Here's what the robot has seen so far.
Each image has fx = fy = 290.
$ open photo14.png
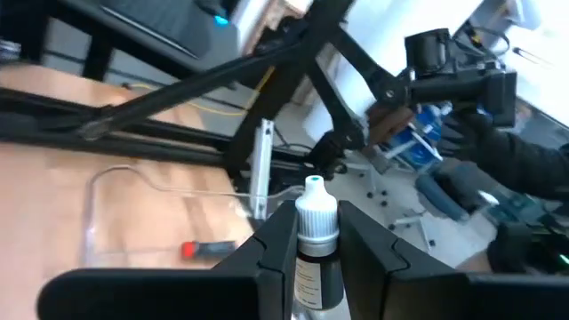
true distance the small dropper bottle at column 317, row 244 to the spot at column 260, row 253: 34 mm
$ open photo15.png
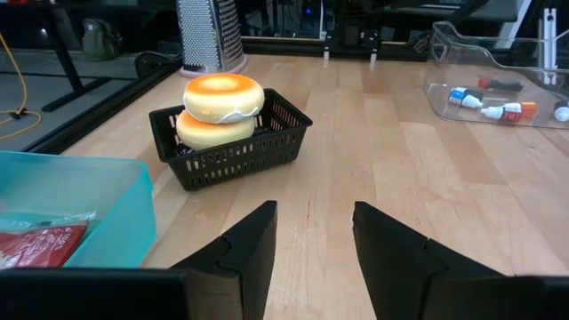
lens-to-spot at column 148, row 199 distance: 228 mm
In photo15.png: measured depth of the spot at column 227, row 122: 282 mm
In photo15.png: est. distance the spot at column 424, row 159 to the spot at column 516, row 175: 100 mm
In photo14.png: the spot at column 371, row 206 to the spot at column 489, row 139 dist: 2555 mm
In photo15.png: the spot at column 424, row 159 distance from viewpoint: 351 mm
